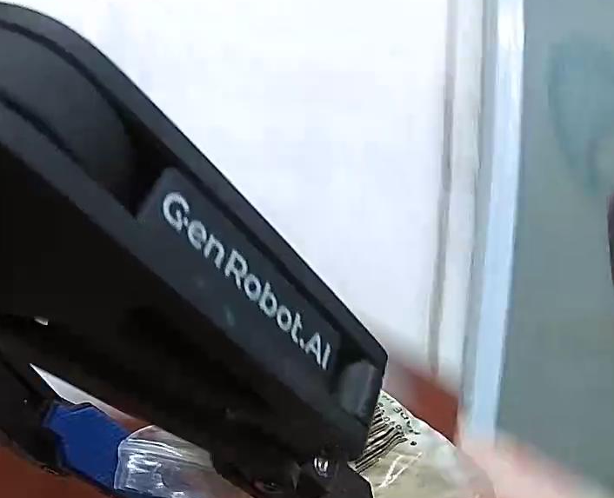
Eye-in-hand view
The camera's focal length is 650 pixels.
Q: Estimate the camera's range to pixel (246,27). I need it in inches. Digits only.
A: 26.5
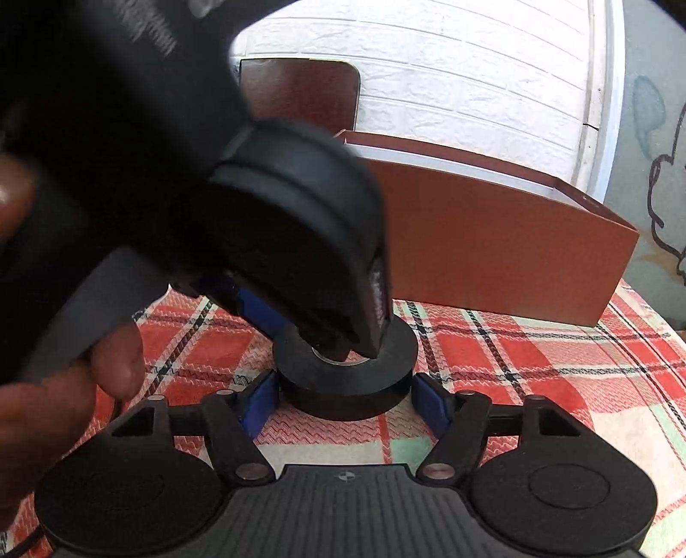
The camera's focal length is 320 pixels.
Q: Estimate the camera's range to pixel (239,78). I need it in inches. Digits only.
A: 16.8
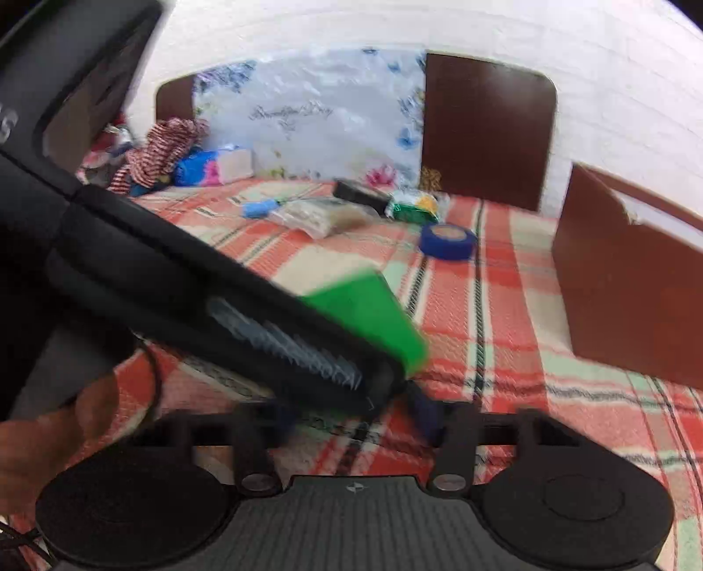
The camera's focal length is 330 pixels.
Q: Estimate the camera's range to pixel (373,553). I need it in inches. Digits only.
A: 1.5
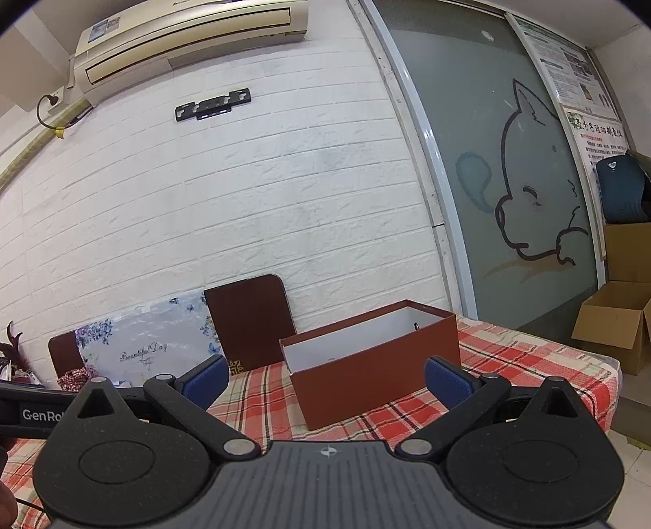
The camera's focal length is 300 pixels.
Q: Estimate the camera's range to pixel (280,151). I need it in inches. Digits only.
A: 28.9
